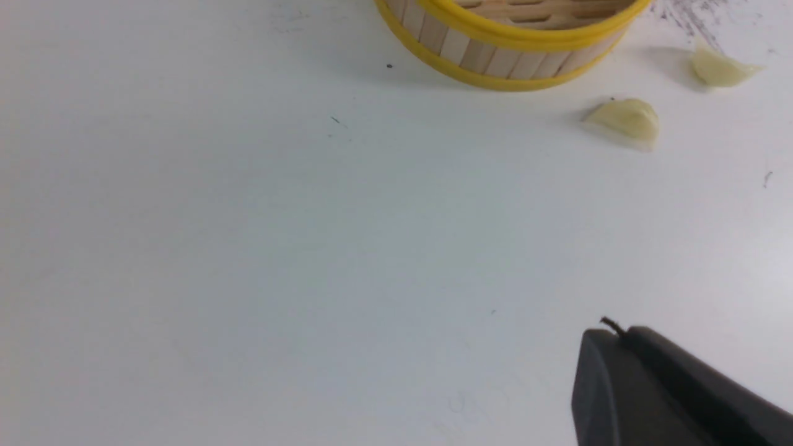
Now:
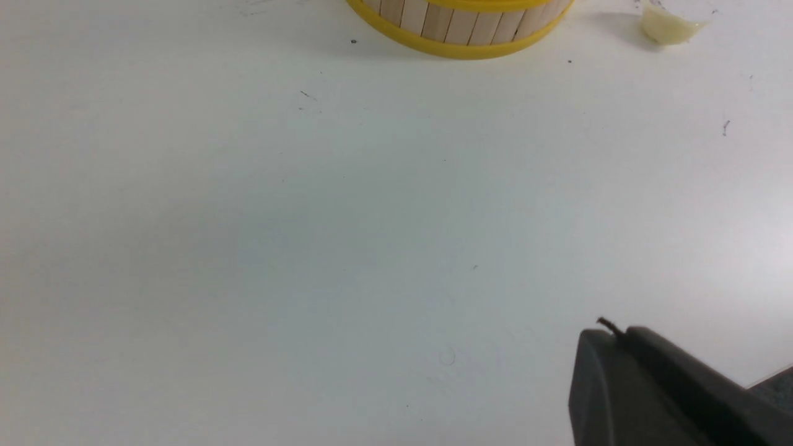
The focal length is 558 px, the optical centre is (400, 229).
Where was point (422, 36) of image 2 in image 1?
[461, 66]
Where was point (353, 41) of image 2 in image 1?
[389, 65]
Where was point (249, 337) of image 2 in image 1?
[266, 375]
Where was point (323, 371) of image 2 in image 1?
[337, 415]
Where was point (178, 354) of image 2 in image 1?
[196, 388]
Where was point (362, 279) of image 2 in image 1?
[382, 322]
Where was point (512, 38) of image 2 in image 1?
[554, 74]
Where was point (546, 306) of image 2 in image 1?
[565, 361]
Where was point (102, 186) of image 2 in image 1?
[129, 209]
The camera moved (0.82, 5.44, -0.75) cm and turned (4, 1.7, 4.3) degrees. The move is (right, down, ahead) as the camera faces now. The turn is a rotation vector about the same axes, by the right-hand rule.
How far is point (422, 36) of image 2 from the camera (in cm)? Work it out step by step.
In image 1: (461, 66)
Lens distortion: small
Corrected for the turn = (461, 66) rotated by (-4, -1.7, -4.3) degrees = (433, 104)
Parallax in y = 104 - 36 = 68 px
Pixels from centre = 104 - 229 = -125 px
Depth = (focal length * move down - pixels from centre * move ahead) / parallax = (558 * 5.44 - (-125) * (-0.75)) / 68 = (3035.52 - 93.75) / 68 = 2941.77 / 68 = 43.3 cm
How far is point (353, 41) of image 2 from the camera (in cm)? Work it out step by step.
In image 1: (389, 65)
Lens distortion: small
Corrected for the turn = (389, 65) rotated by (-4, -1.7, -4.3) degrees = (362, 108)
Parallax in y = 108 - 41 = 67 px
Pixels from centre = 108 - 229 = -121 px
Depth = (focal length * move down - pixels from centre * move ahead) / parallax = (558 * 5.44 - (-121) * (-0.75)) / 67 = (3035.52 - 90.75) / 67 = 2944.77 / 67 = 44.0 cm
